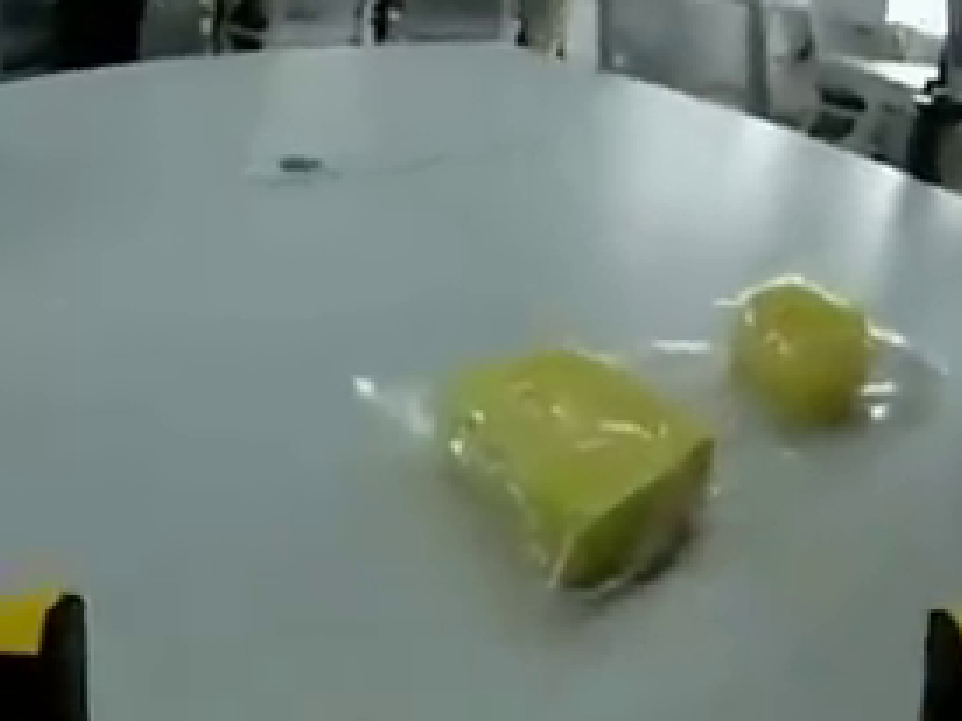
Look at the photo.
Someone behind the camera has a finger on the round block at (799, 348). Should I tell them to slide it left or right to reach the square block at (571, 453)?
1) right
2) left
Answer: 2
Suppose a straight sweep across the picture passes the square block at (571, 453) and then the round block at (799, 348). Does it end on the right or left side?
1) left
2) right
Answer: 2
